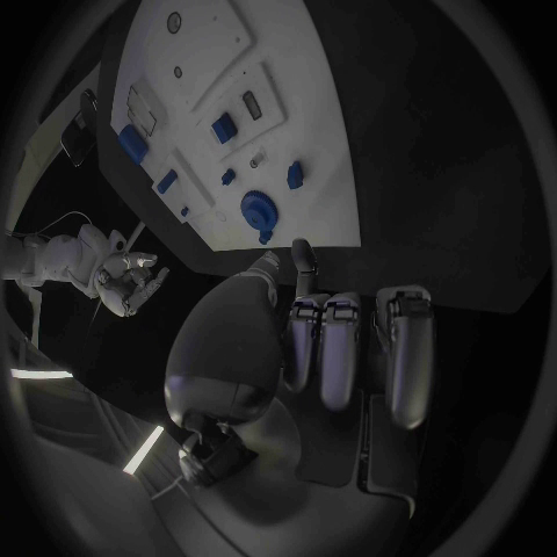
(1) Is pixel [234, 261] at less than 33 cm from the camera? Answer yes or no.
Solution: No
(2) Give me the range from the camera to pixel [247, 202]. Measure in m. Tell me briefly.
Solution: Pixel [247, 202] has a depth from the camera of 0.227 m.
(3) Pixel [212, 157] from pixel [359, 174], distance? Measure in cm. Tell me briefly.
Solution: Going straight from pixel [212, 157] to pixel [359, 174] covers 19.2 cm.
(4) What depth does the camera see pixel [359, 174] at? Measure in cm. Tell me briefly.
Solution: Measured from the camera, pixel [359, 174] is 14.6 cm away.
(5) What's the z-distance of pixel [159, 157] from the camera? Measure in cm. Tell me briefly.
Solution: In this image, the depth of pixel [159, 157] is roughly 21.1 cm.
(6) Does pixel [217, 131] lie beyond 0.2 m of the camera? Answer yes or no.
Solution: No
